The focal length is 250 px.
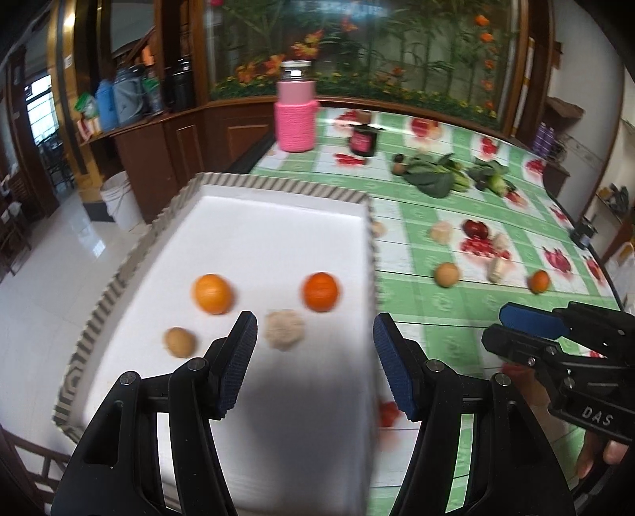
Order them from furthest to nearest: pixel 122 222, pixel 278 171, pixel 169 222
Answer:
pixel 122 222 > pixel 278 171 > pixel 169 222

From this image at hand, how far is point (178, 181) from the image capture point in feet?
4.071

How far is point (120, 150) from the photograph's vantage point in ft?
3.333

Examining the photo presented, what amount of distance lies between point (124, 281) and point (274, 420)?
17.2 cm

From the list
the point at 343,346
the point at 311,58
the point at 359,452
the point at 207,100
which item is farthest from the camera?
the point at 207,100

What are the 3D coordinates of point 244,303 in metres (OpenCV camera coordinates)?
(-0.063, 0.039, 0.203)

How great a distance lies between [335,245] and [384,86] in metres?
1.224

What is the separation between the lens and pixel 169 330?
15.4 centimetres

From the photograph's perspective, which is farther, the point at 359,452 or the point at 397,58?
the point at 397,58

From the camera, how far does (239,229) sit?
0.871 feet

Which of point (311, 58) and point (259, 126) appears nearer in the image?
point (311, 58)

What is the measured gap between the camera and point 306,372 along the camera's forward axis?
167mm

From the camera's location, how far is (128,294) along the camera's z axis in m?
0.177

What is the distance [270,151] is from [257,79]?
3.068 feet

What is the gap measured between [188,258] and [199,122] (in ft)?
4.153

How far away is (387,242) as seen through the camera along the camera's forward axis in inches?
10.90

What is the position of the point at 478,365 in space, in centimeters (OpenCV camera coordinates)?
(14.4, 9.6, 16.9)

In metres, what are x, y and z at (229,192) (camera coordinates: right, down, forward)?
(-0.115, -0.086, 0.298)

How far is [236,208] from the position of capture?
11.46 inches

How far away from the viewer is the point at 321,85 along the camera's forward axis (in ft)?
3.451

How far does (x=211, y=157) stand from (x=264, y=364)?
1.445 meters

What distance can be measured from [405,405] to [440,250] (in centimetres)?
24.4

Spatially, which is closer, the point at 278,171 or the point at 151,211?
the point at 278,171
